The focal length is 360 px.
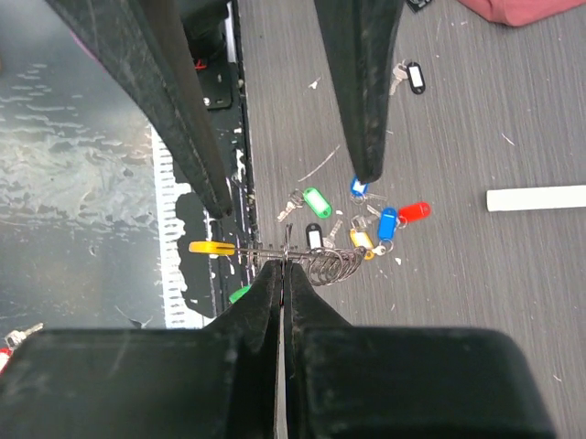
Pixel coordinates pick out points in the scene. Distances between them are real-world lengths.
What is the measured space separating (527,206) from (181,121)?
0.53m

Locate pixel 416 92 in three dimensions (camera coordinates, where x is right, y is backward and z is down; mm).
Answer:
(186, -518, -190)

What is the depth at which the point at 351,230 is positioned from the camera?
1.639ft

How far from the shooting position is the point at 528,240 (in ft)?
1.66

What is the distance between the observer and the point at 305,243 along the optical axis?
0.50 meters

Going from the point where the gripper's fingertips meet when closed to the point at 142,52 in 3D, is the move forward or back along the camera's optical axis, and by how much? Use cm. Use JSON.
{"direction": "back", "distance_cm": 7.3}

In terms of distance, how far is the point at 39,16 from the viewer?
51.8cm

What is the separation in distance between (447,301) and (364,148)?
46.3 cm

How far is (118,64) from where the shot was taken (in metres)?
0.08

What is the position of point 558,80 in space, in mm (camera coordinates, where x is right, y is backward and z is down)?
(398, -524, -212)

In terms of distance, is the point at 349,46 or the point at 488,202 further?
the point at 488,202

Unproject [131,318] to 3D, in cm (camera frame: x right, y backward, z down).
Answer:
(-21.4, -48.8, 13.0)

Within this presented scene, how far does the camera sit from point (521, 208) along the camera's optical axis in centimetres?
48.8

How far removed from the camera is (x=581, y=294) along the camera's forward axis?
0.50 metres

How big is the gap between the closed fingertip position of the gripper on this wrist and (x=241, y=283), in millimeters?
357

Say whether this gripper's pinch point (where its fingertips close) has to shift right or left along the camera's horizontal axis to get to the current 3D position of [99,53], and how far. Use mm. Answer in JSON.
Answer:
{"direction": "left", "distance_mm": 38}

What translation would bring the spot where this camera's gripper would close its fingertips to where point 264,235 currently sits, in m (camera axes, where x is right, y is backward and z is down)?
(-0.031, -0.352, -0.001)

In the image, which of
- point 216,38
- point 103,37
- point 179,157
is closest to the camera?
point 103,37

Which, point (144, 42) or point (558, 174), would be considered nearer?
point (144, 42)

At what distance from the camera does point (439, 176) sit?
0.51 m

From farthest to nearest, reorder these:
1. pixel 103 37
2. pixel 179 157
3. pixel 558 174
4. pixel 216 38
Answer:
pixel 558 174
pixel 216 38
pixel 179 157
pixel 103 37

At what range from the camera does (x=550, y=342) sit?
1.624 ft

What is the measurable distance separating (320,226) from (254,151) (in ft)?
0.46

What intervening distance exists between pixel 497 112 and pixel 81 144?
60.0cm

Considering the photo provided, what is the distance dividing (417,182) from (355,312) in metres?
0.20

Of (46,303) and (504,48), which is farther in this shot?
(504,48)

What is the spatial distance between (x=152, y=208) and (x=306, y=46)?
32.2 centimetres
